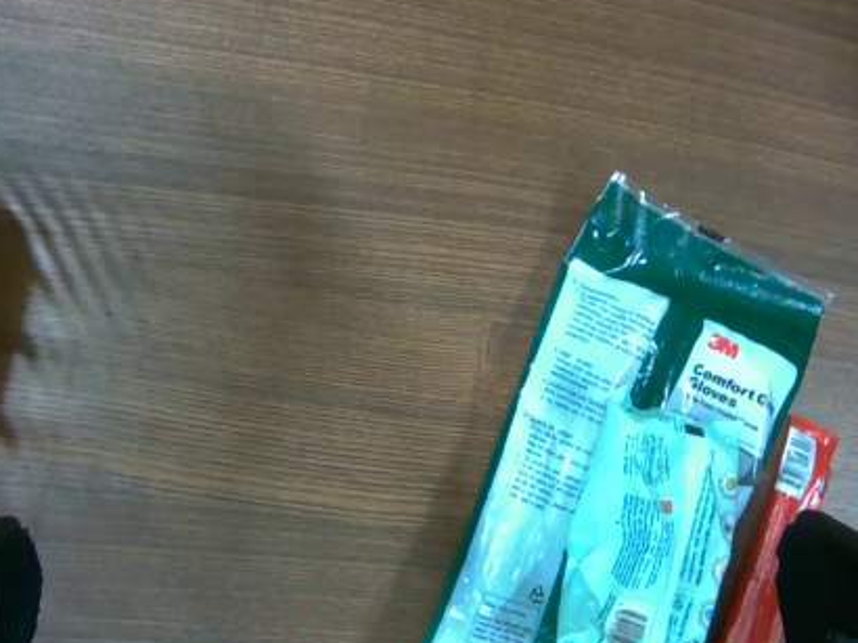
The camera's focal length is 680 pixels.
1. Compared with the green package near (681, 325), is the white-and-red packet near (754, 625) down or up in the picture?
down
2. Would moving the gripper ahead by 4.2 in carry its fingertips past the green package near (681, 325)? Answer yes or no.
no
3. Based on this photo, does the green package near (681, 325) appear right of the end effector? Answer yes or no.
yes
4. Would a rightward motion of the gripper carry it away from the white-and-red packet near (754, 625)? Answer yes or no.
no
